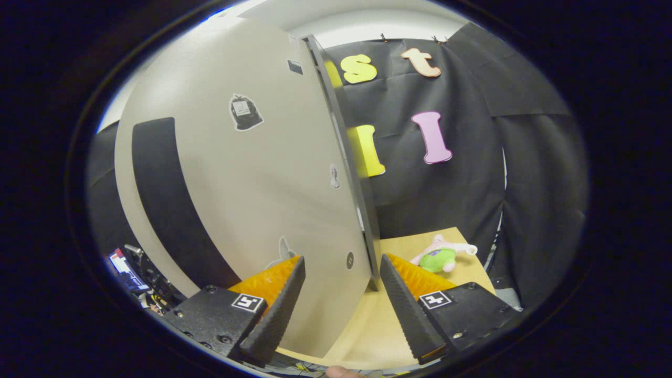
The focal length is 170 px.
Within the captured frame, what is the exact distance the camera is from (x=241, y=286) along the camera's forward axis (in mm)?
85

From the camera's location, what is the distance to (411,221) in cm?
85.2

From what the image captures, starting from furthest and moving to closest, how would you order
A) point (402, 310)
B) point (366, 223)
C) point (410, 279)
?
point (366, 223) > point (410, 279) > point (402, 310)

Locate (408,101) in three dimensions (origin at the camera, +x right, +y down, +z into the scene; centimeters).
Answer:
(38.8, -57.1, 73.5)

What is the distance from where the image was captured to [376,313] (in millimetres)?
383

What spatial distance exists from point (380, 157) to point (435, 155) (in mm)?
293

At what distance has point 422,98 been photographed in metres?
0.700

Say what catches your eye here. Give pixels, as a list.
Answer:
- cabinet door [236, 173]

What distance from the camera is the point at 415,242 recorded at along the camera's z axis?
0.730 meters

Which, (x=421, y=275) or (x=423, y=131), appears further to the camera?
(x=423, y=131)

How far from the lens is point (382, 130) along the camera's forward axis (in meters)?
0.822

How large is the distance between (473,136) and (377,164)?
1.906ft

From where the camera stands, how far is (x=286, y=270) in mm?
119

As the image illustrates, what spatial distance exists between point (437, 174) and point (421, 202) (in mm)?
188

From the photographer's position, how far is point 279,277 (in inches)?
4.20

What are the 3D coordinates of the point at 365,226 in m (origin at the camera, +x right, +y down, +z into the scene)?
(0.068, 0.090, 0.398)

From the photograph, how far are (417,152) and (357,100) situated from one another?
0.474 m

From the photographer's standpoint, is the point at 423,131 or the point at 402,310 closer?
the point at 402,310
